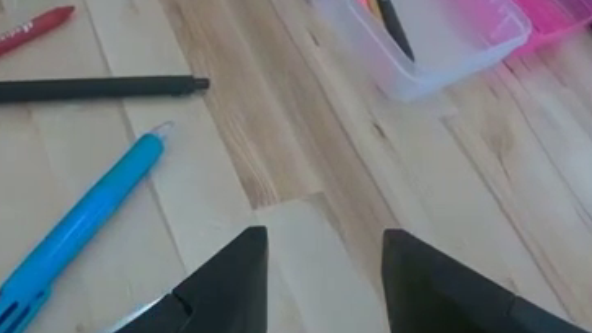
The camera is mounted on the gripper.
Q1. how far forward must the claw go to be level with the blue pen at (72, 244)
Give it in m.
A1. Still 0.096 meters.

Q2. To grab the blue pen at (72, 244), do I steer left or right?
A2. The answer is left.

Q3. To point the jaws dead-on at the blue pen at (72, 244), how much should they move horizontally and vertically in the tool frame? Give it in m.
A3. Move the gripper 0.096 meters left and 0.055 meters down.

